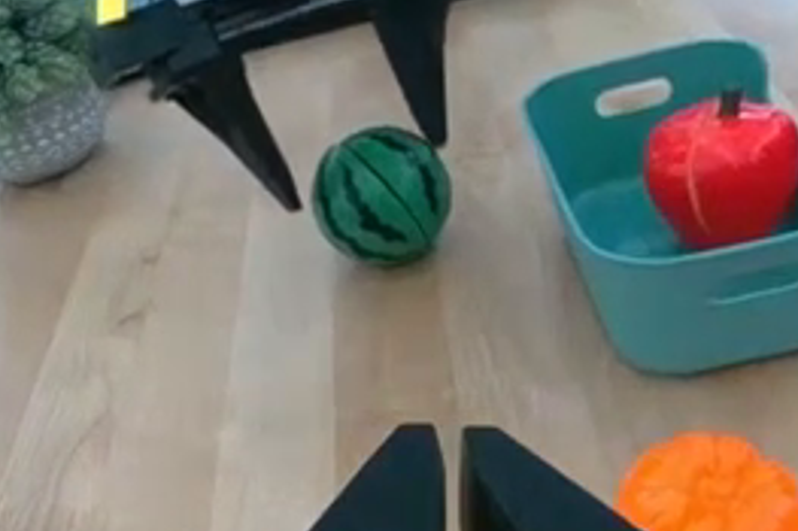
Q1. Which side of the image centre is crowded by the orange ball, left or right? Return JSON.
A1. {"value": "right"}

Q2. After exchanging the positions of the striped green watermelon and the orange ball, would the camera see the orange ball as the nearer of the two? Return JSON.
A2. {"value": "no"}

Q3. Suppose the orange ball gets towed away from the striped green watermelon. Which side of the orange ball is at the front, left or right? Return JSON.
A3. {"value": "right"}

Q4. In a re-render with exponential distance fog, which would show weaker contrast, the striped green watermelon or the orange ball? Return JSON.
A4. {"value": "the striped green watermelon"}

